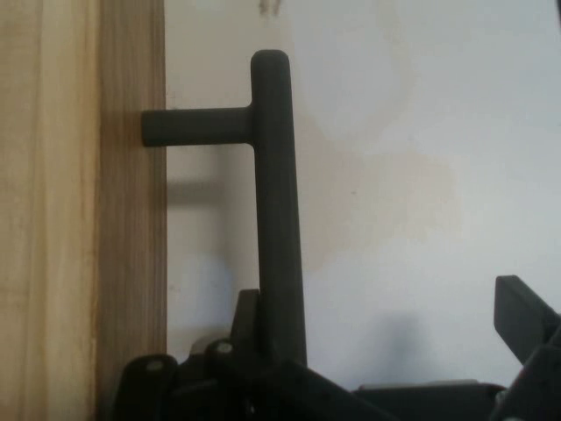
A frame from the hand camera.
Find a handle. Give the pixel, then the depth in centimetres.
279,202, 16.7 centimetres
camera to the spot at pixel 395,210 distance pls
26.5 centimetres
When you look at this picture and think about how far things are from the camera, which would you say is nearer, the spot at pixel 283,203 or the spot at pixel 525,199?
the spot at pixel 283,203
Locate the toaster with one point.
not in the image
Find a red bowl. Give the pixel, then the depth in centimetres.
not in the image
